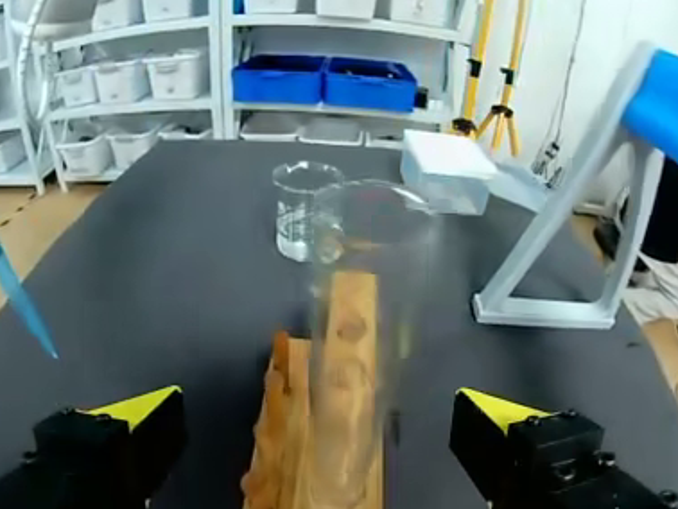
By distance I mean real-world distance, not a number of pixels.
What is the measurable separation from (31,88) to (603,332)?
10.396 feet

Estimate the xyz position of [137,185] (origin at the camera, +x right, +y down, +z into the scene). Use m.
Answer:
(-0.291, -0.102, 0.487)

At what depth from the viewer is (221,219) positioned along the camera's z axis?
1.406ft

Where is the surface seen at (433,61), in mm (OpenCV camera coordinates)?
(573, -1152, 2009)

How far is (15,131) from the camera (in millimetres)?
1982

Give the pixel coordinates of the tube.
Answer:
(352,312)

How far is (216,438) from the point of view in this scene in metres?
0.220

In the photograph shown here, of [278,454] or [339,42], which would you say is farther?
[339,42]

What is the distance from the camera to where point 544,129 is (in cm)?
217.5

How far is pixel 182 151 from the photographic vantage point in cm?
59.2

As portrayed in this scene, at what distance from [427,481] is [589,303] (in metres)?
0.255

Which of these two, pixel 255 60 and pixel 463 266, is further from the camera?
pixel 255 60

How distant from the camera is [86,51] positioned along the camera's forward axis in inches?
74.01

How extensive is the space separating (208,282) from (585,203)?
2.758 meters

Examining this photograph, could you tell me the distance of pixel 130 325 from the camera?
0.946ft

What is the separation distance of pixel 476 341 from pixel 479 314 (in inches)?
1.07

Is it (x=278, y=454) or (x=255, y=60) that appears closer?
(x=278, y=454)

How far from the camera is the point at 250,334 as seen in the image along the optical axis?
11.68 inches
